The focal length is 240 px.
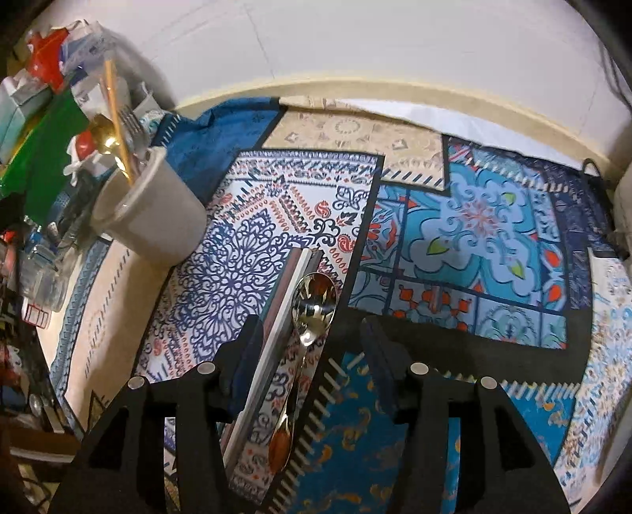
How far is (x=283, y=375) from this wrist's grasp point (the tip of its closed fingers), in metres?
0.054

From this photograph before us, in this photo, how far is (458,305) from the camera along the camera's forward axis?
0.146m

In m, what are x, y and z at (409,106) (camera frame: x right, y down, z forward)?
(0.118, -0.183, 0.229)

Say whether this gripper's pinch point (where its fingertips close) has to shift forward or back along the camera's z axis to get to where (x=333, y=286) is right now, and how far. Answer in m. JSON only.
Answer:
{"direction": "forward", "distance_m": 0.037}

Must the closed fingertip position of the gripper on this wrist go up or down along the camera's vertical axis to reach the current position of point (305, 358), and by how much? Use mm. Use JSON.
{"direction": "down", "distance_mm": 30}

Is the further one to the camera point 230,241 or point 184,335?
point 230,241

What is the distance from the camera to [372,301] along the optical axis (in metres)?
0.165

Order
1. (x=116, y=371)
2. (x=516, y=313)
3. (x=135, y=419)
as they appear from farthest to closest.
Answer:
(x=116, y=371) → (x=516, y=313) → (x=135, y=419)

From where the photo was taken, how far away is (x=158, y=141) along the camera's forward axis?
0.322 meters

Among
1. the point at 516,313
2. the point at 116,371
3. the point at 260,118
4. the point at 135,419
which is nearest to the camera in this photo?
the point at 135,419

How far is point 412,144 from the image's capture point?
0.220m

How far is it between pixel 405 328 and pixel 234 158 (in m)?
0.266

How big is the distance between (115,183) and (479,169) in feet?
1.205

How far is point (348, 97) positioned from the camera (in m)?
0.253

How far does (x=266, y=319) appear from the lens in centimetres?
17.6

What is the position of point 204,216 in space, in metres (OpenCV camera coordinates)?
(-0.106, -0.045, 0.230)

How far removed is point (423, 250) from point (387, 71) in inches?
8.87

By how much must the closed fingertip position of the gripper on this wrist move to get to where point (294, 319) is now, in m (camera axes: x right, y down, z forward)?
(-0.011, 0.003, 0.034)

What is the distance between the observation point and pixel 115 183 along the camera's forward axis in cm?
18.0

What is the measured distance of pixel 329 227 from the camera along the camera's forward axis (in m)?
0.199

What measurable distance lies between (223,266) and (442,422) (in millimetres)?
198

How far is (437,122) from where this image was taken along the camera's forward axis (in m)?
0.218

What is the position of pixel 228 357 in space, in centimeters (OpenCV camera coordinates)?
(-3.0, 3.6, 8.3)

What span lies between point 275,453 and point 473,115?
38.6cm

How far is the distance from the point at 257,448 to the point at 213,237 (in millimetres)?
190

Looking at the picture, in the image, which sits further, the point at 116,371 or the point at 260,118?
the point at 260,118

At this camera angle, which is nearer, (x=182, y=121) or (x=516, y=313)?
(x=516, y=313)
